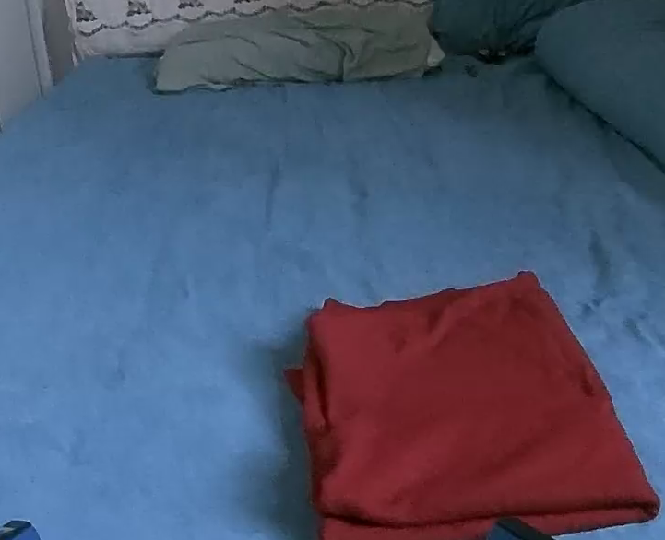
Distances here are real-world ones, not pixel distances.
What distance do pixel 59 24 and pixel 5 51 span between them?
228 millimetres

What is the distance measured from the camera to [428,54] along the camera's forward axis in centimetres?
147.5

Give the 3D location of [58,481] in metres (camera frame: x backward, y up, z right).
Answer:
(-0.426, -0.142, -0.188)

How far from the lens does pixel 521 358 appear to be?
1.765ft

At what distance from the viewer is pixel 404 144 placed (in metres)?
1.078

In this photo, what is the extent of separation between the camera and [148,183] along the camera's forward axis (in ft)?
3.129

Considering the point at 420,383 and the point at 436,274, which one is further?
the point at 436,274

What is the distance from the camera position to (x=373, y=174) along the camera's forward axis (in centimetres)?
94.9

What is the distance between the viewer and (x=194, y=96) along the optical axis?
1.419 m

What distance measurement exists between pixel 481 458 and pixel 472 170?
600mm

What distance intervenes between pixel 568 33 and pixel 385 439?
3.683ft

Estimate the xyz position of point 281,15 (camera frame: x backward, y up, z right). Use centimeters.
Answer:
(-160.7, 63.3, -11.3)

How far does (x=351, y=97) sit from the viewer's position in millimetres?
1348

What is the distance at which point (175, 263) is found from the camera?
724 millimetres

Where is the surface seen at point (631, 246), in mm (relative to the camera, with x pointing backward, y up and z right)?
(-744, 37, 346)

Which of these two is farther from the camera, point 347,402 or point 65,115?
point 65,115

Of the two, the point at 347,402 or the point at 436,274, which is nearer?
the point at 347,402

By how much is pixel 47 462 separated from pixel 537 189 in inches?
27.57

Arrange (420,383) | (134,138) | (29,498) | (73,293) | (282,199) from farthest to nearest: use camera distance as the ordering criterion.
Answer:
1. (134,138)
2. (282,199)
3. (73,293)
4. (420,383)
5. (29,498)

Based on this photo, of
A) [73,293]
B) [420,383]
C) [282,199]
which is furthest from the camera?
[282,199]

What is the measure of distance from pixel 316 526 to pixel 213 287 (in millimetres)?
327

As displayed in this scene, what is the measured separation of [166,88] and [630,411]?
1.251 m

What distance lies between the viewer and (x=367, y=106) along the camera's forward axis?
1276 mm
